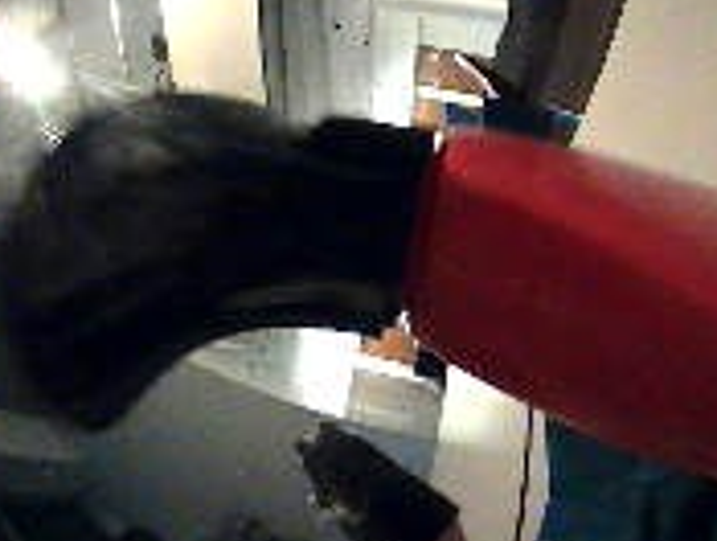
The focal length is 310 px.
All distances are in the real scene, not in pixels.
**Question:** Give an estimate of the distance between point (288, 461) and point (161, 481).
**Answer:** 1.16 m.

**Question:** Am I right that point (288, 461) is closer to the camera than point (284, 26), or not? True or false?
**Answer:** True.

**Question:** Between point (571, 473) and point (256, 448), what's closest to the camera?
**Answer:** Point (571, 473).

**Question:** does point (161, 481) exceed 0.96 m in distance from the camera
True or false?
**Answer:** True.

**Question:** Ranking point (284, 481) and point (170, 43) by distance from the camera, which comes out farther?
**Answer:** Point (170, 43).

